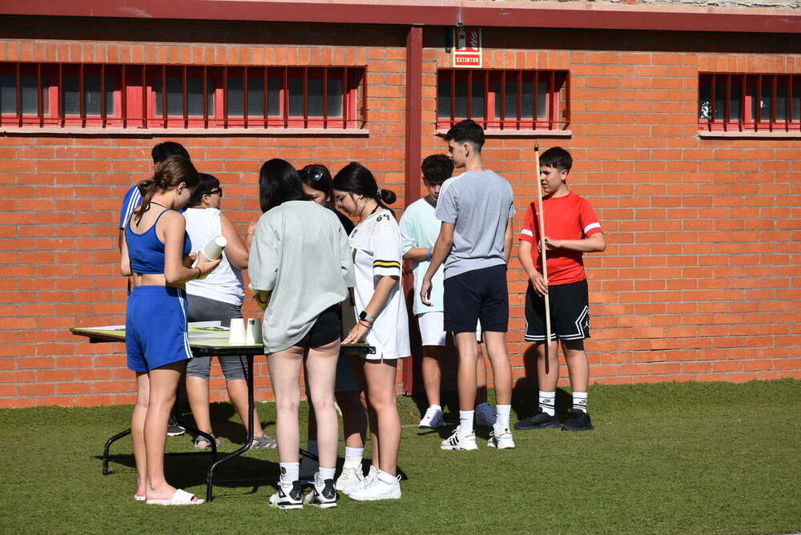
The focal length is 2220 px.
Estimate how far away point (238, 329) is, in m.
12.102
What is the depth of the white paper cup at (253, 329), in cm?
1210.2
